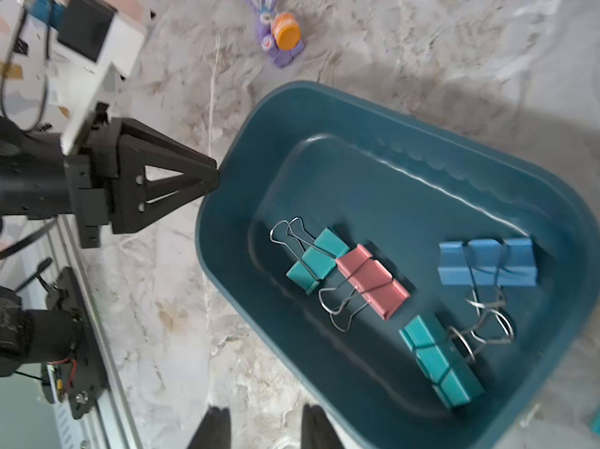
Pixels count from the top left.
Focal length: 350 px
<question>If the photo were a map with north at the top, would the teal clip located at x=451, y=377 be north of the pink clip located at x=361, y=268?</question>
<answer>no</answer>
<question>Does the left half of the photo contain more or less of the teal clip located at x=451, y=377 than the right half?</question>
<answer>less</answer>
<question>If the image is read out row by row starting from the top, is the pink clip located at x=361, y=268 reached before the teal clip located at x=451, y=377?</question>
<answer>yes</answer>
